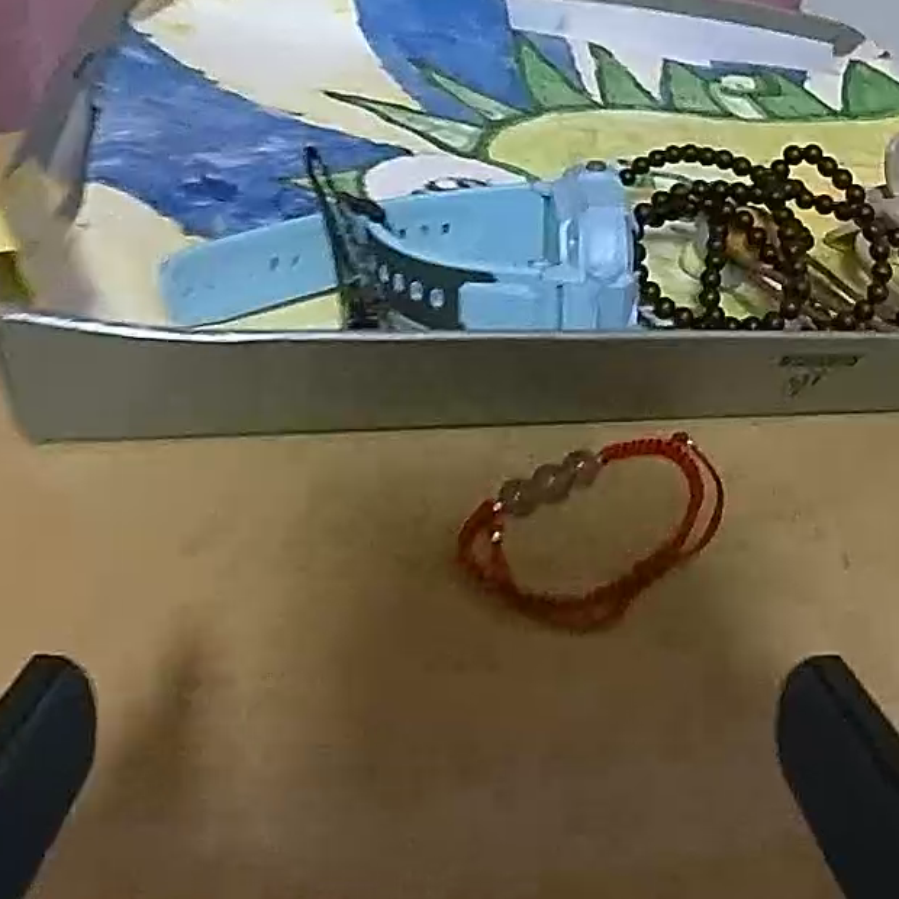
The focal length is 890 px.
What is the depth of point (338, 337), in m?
0.17
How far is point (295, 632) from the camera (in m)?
0.16
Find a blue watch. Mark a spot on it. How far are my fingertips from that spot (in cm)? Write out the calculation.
Where the fingertips would meet: at (427, 654), depth ≈ 13.1 cm
Blue watch: at (451, 271), depth ≈ 19.3 cm
Ahead = object depth - fingertip depth = 19.3 - 13.1 = 6.2 cm
Right of the fingertips ≈ 0.5 cm
Down from the fingertips ≈ -6.8 cm
Distance = sqrt(ahead^2 + right^2 + down^2) = sqrt(6.2^2 + 0.5^2 + (-6.8)^2) = 9.2 cm
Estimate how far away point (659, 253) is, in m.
0.26
